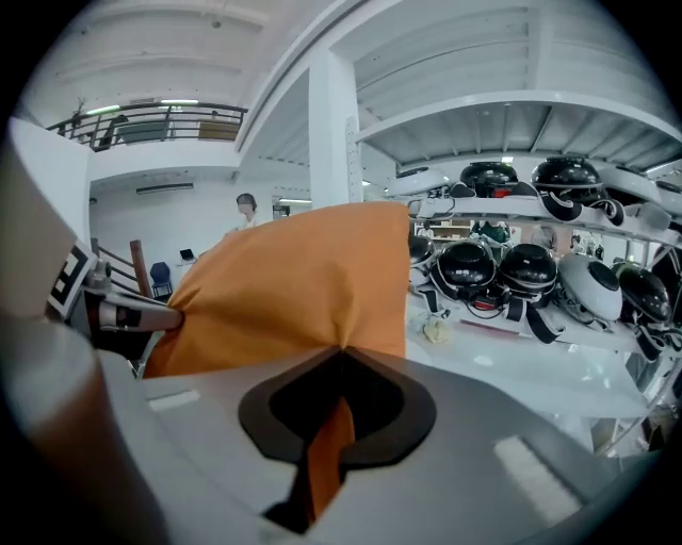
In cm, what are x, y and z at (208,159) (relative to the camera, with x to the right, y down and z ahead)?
(-213.0, -175.1, 181.8)

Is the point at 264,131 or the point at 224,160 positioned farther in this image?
the point at 224,160

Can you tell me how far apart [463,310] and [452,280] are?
0.139 metres

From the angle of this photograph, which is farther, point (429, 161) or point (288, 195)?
point (288, 195)

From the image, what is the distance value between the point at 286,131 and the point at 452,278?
2.727 m

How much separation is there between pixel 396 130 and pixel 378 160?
279.1cm

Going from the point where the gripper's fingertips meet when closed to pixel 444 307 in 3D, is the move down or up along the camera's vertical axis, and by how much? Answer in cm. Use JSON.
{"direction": "down", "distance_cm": 10.0}

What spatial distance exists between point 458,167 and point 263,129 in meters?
2.089

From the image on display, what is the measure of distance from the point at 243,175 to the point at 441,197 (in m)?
3.837

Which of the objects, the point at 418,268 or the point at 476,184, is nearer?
the point at 476,184

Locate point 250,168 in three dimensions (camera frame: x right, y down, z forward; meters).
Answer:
(-1.923, -2.115, 2.807)

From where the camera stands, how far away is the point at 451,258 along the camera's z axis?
2.221 feet

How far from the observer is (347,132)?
0.742 m

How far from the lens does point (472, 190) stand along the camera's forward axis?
454mm

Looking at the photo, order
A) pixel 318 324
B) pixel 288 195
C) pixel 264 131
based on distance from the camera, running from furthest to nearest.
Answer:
pixel 288 195, pixel 264 131, pixel 318 324

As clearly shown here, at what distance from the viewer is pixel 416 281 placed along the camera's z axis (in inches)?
28.82

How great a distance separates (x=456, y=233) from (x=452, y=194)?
448.3 centimetres

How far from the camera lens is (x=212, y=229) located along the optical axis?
3128mm

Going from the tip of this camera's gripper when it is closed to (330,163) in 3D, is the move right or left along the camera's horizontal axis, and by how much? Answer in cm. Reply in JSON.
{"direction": "left", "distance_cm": 5.3}

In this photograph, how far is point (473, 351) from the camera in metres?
0.732

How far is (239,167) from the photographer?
2.270 m

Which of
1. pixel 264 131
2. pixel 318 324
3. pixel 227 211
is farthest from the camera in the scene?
pixel 227 211

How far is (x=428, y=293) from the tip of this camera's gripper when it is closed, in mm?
628

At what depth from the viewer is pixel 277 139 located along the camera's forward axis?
2.057 meters

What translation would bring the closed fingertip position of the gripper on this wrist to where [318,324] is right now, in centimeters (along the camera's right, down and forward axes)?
(-1.0, -1.4, 0.5)

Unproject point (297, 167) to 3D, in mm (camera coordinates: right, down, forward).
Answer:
(-993, -2264, 3185)

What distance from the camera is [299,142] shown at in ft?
7.277
